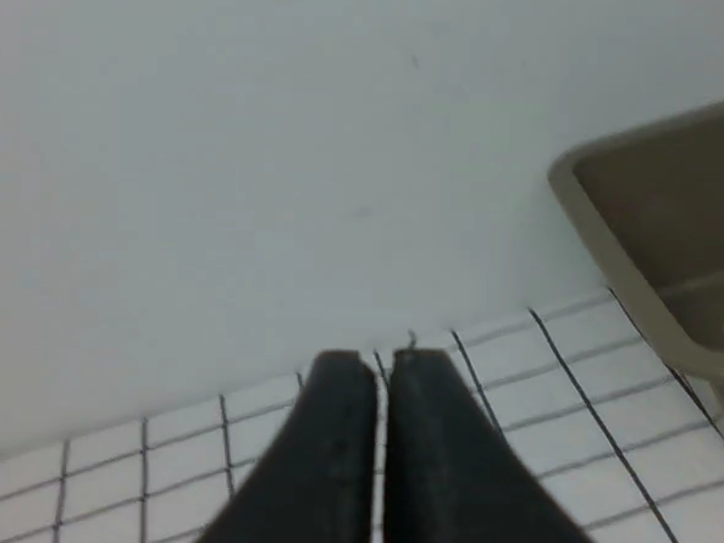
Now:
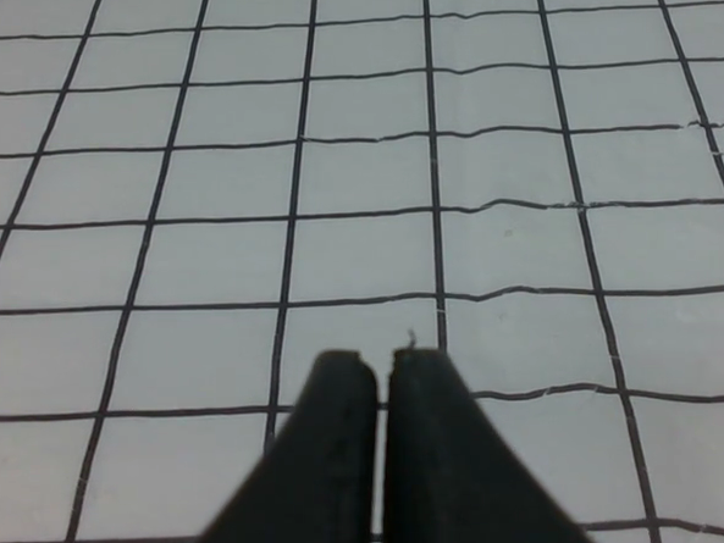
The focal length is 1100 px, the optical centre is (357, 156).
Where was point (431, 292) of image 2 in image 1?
out of view
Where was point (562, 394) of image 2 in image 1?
out of view
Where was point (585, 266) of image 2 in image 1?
out of view
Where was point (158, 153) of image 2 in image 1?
out of view
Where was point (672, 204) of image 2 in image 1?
out of view
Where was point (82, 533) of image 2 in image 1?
out of view
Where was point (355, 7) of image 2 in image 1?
out of view
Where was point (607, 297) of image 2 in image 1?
out of view
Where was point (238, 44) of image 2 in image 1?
out of view
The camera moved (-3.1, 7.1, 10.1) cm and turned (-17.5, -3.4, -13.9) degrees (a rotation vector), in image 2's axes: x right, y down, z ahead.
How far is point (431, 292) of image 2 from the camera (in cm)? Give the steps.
Same point in image 1: out of view, so can't triangulate
Depth ≈ 32.5 cm
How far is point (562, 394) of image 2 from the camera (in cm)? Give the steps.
Same point in image 1: out of view, so can't triangulate
Depth ≈ 29.2 cm
